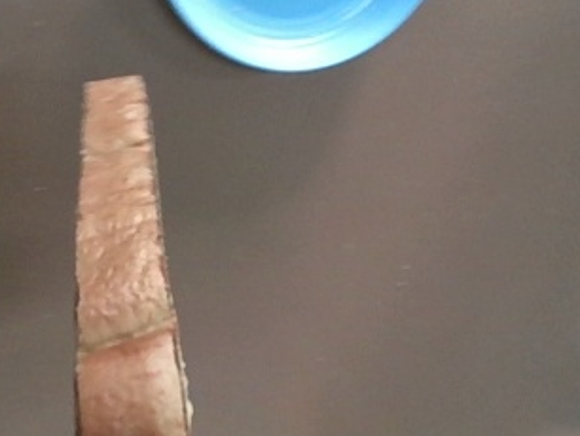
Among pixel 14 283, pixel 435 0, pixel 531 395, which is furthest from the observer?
pixel 531 395

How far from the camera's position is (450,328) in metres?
0.679

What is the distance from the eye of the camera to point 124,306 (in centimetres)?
11.8

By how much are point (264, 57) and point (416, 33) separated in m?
0.127

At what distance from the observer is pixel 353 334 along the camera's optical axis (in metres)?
0.635

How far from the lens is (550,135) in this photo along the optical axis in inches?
24.73

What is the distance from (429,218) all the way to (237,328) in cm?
17.8

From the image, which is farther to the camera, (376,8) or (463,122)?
(463,122)

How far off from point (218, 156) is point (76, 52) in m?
0.124

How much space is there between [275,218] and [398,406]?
0.251 meters

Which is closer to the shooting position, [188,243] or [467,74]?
[188,243]

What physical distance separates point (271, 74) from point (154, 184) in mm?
372

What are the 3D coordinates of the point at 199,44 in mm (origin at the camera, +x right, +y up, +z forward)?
(-59, 112, 468)

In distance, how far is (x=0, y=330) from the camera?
49.6 centimetres

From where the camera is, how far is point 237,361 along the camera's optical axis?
595 millimetres

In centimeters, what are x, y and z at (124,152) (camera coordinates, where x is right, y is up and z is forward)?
(-3.4, 1.3, 14.7)

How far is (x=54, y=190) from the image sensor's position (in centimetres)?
46.8

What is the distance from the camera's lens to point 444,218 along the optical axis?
24.42 inches

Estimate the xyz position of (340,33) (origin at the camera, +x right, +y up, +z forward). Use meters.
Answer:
(0.032, 0.121, 0.486)

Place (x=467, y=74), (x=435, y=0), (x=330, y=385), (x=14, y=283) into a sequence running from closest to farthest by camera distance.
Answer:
(x=14, y=283), (x=435, y=0), (x=467, y=74), (x=330, y=385)

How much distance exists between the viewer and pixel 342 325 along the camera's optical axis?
625 mm

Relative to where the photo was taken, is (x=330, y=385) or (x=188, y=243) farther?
(x=330, y=385)

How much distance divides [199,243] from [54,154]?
129 millimetres
